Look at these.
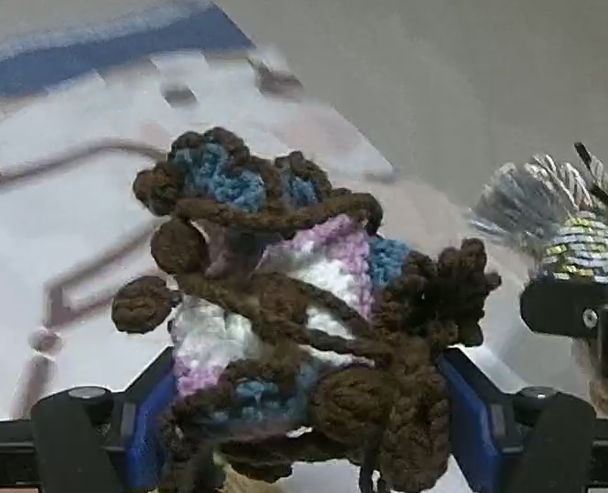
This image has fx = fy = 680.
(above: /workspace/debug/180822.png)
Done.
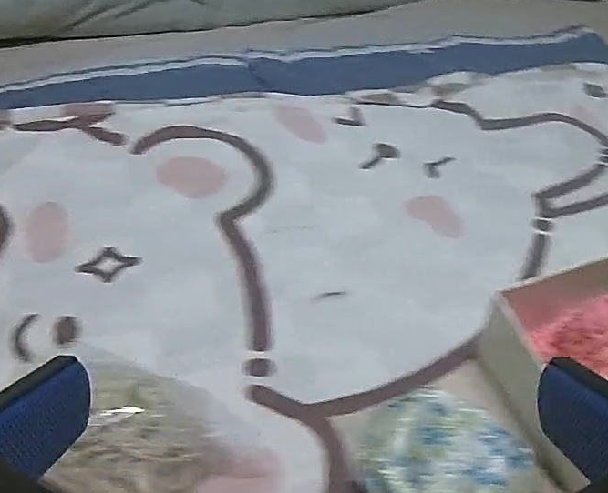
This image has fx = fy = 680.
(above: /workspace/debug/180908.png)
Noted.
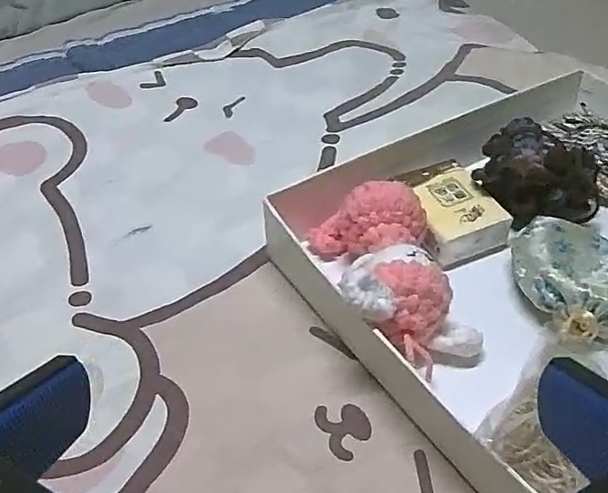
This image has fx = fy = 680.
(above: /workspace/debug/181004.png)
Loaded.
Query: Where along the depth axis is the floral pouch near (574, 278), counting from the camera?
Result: Estimated at 14.5 inches.
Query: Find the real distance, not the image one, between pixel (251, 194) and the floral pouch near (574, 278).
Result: I'd say 9.1 inches.
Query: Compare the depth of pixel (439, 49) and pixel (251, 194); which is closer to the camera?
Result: Should be pixel (251, 194).
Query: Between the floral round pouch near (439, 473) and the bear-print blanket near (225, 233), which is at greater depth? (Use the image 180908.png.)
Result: The bear-print blanket, by depth.
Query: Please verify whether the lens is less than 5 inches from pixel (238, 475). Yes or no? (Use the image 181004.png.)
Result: No
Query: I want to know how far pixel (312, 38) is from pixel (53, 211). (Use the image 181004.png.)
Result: About 12.1 inches apart.
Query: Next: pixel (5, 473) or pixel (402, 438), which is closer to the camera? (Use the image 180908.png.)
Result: Pixel (5, 473) is nearer the lens.
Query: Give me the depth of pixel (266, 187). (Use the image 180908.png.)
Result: 18.1 inches, roughly.
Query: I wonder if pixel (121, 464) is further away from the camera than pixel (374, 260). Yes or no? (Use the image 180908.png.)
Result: No
